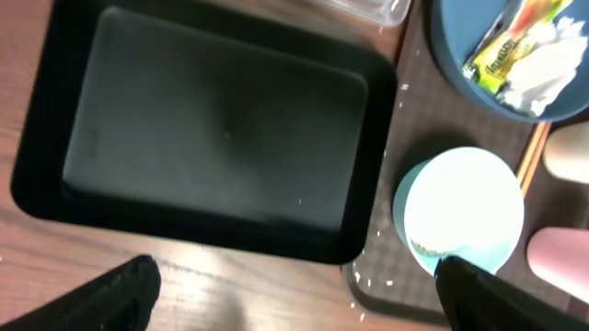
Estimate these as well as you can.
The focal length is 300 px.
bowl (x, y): <457, 213>
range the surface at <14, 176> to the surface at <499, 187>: 40.4cm
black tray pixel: <221, 138>
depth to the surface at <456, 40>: 30.6cm
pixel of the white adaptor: Not visible
